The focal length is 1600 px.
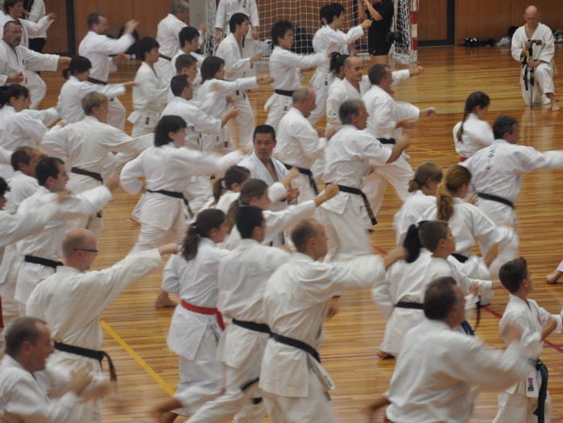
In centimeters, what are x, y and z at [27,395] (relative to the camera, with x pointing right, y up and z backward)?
(-128, -93, -812)

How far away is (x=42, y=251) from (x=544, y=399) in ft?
14.3

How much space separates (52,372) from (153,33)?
119 ft

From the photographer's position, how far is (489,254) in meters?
12.9

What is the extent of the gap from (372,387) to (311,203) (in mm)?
1587

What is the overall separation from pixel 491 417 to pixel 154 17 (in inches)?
1350

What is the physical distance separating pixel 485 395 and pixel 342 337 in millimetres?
2350

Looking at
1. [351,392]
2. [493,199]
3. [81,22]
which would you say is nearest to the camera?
[351,392]

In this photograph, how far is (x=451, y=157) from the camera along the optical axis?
24.4m

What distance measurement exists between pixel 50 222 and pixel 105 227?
7437 mm

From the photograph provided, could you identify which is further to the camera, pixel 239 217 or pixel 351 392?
pixel 351 392

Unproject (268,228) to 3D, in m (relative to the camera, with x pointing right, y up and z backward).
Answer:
(-0.09, -0.12, -11.59)

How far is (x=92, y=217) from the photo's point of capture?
609 inches

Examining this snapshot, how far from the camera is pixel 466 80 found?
116 ft

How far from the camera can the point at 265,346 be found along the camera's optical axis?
32.8 feet

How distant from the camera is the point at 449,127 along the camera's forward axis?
2831 cm

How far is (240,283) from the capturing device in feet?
32.5

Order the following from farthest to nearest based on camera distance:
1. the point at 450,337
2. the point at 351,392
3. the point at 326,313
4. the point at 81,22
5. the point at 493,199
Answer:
the point at 81,22 > the point at 493,199 > the point at 351,392 > the point at 326,313 > the point at 450,337

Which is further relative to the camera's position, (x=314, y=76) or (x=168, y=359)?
(x=314, y=76)

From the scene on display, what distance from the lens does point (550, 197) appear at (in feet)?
68.9

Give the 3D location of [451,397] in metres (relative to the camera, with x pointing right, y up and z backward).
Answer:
(0.86, -0.94, -8.13)

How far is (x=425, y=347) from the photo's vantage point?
803 cm

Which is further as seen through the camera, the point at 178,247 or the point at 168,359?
the point at 168,359
